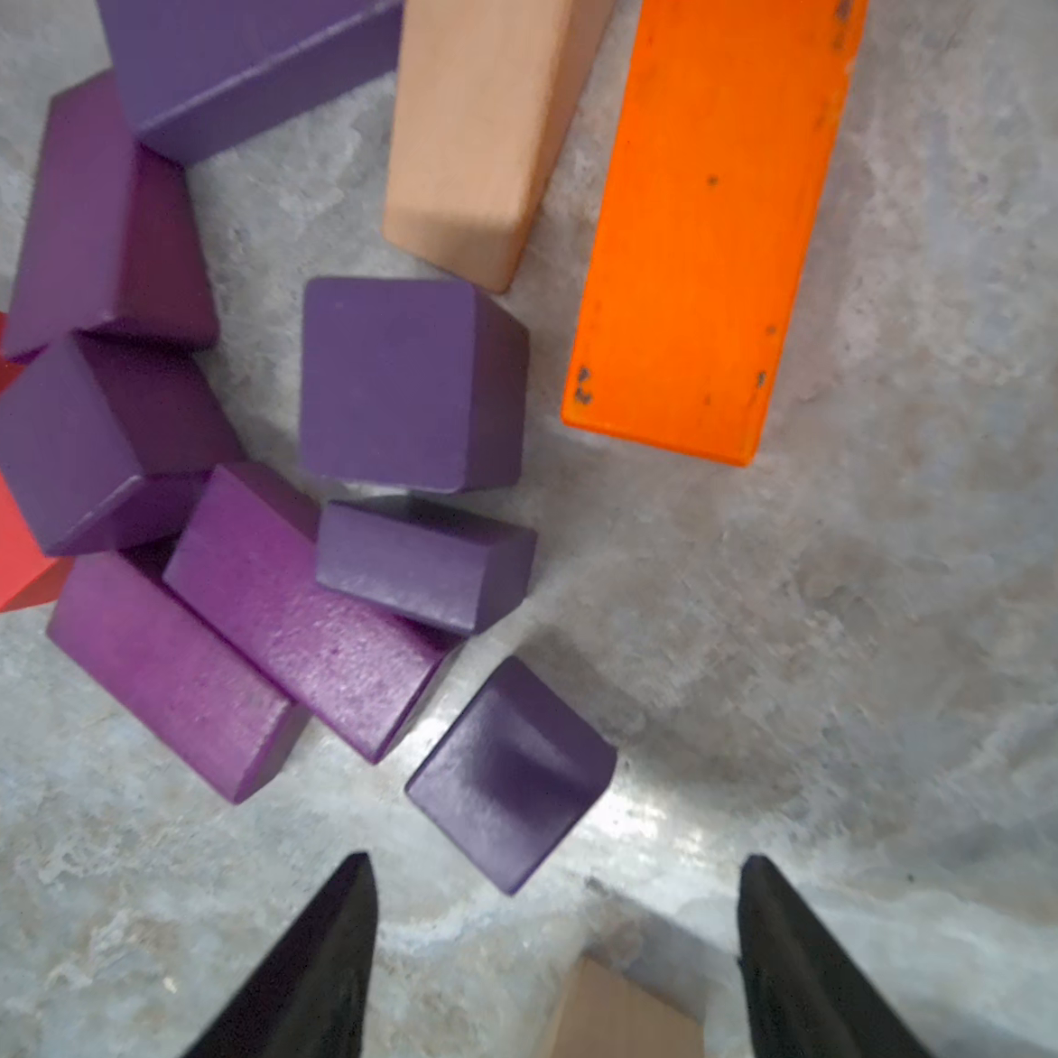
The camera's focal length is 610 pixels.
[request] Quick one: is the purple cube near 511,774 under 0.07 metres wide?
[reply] Yes.
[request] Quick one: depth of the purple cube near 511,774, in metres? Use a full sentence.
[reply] The camera sees the purple cube near 511,774 at a depth of 0.110 metres.
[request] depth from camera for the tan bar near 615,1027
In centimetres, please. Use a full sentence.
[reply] The distance between the lens and the tan bar near 615,1027 is 12.1 centimetres.
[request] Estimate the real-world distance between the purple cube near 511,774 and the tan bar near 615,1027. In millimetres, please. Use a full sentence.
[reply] The straight-line distance between the purple cube near 511,774 and the tan bar near 615,1027 is 55 millimetres.
